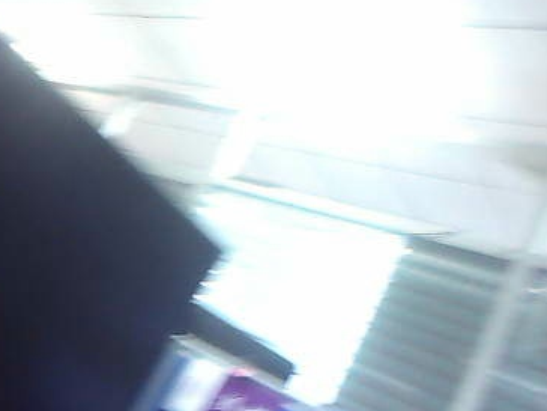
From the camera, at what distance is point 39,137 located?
0.600 m

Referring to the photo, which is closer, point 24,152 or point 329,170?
point 24,152

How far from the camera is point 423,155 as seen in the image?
2.804 metres

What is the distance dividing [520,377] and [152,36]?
2.027 m

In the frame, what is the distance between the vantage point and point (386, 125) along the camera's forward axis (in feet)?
9.059

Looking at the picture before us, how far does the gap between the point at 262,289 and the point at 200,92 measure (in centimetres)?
96.9

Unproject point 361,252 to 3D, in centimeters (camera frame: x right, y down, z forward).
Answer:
(37.9, 20.0, 296.4)

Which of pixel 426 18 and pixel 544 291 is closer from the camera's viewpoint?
pixel 426 18

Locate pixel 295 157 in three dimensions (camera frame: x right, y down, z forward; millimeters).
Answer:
(105, -232, 3278)

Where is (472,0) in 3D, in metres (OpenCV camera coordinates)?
(0.599, -0.616, 2.046)

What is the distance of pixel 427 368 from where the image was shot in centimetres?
257.1

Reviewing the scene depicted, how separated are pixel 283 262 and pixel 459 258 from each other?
0.761 meters

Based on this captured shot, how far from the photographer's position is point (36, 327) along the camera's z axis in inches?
25.86

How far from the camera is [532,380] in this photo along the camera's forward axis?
240.8 cm

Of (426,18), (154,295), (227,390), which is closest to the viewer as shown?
(154,295)

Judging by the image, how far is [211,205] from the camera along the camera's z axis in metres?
3.446

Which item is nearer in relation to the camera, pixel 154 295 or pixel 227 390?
pixel 154 295

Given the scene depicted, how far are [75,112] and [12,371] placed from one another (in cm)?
25.2

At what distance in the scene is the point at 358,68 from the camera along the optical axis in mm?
2554

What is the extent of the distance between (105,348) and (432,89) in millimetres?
1977

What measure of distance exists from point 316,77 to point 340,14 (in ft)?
1.314

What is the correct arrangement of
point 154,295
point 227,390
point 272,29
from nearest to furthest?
point 154,295, point 227,390, point 272,29

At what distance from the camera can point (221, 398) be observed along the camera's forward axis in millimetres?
987
